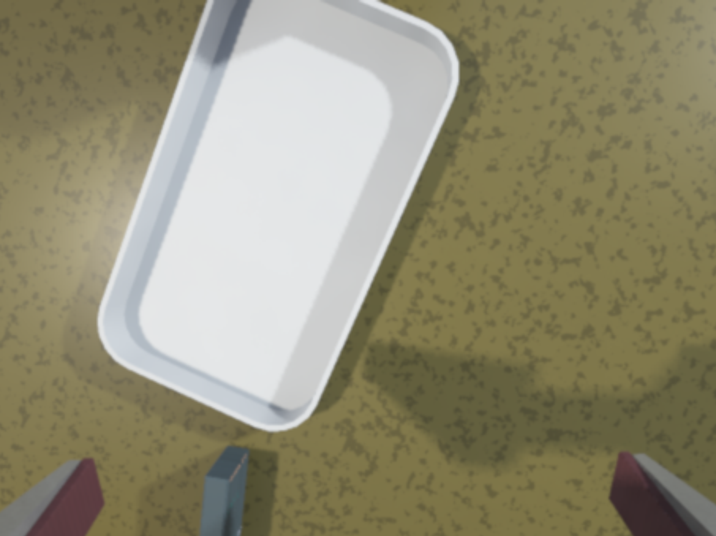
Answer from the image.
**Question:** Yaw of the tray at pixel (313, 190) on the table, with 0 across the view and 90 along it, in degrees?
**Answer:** 66 deg

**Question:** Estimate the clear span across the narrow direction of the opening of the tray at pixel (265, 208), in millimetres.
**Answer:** 87 millimetres

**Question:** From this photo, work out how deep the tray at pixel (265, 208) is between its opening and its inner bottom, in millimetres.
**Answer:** 15 millimetres

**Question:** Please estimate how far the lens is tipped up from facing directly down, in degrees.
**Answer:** 7 deg

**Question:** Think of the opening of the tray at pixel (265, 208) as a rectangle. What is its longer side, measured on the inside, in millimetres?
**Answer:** 154 millimetres

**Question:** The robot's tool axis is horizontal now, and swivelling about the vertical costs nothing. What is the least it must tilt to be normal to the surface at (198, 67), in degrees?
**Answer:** 1 deg

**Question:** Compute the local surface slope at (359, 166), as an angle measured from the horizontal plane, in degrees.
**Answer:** 0 deg

